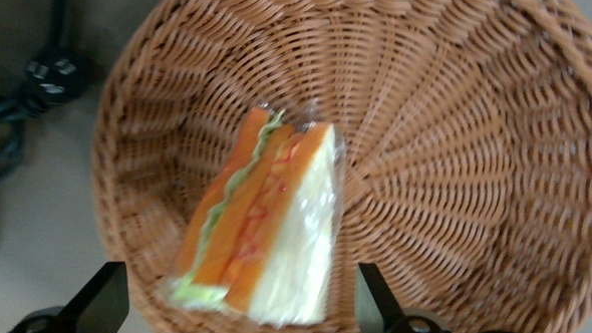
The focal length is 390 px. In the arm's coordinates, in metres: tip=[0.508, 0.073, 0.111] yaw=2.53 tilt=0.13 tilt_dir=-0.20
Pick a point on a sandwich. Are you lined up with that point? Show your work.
Sandwich: at (254, 259)
Where the gripper would land: (244, 269)
Offset right in the image ~ 0.006 m
Offset up in the image ~ 0.009 m
Image right, in the arm's axes = (cos(yaw), sin(yaw)) = (cos(2.53), sin(2.53)) = (-0.819, 0.574)
Image up, in the arm's axes = (-sin(yaw), cos(yaw)) = (-0.574, -0.819)
Move = offset right * image right + offset up * image up = 0.006 * (-0.819, 0.574) + 0.009 * (-0.574, -0.819) = (-0.010, -0.004) m
Goal = tip + move = (0.508, 0.073) + (-0.010, -0.004) = (0.498, 0.069) m
Distance to move = sqrt((-0.010)**2 + (-0.004)**2) = 0.011 m
Lined up (within 0.02 m)? 0.011 < 0.02, so yes
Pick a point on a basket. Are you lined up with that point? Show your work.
Basket: at (429, 41)
Where the gripper would land: (244, 269)
Offset right in the image ~ 0.093 m
Offset up in the image ~ 0.095 m
Image right, in the arm's axes = (cos(yaw), sin(yaw)) = (cos(2.53), sin(2.53)) = (-0.819, 0.574)
Image up, in the arm's axes = (-sin(yaw), cos(yaw)) = (-0.574, -0.819)
Move = offset right * image right + offset up * image up = 0.093 * (-0.819, 0.574) + 0.095 * (-0.574, -0.819) = (-0.131, -0.024) m
Goal = tip + move = (0.508, 0.073) + (-0.131, -0.024) = (0.377, 0.049) m
Distance to move = sqrt((-0.131)**2 + (-0.024)**2) = 0.133 m
Lined up (within 0.02 m)? 0.133 >= 0.02, so no
